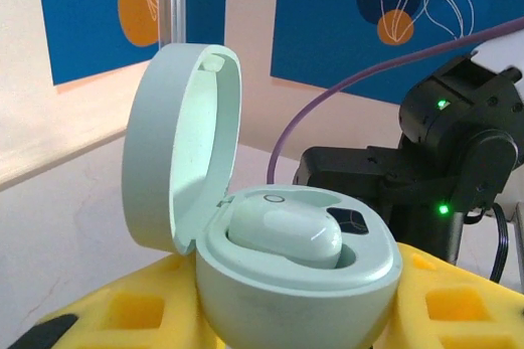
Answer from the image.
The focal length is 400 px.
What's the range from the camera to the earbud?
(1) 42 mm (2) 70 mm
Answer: 2
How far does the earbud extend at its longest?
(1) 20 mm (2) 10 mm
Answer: 1
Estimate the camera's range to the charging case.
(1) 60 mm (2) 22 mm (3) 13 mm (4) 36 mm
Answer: 1
